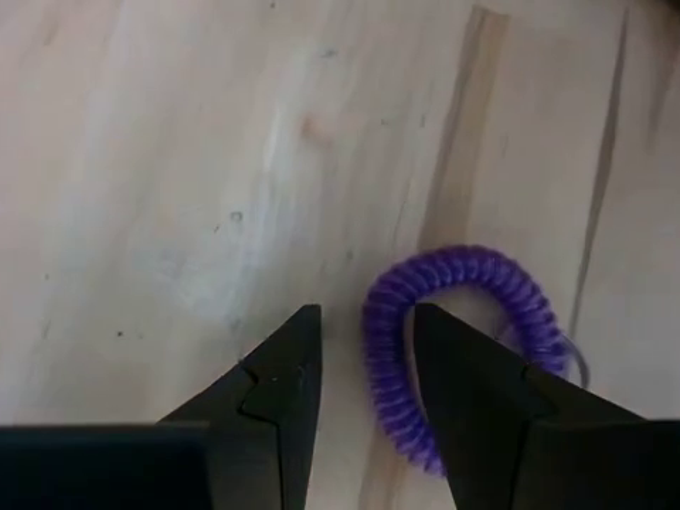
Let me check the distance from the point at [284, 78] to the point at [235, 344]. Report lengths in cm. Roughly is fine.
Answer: 7cm
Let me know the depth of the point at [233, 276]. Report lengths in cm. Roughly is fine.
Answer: 11cm
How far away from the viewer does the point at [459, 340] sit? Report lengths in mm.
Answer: 85mm
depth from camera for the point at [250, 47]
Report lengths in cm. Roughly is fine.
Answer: 12cm
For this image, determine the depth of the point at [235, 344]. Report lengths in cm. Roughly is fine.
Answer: 11cm
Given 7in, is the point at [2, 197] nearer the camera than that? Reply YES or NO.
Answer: YES
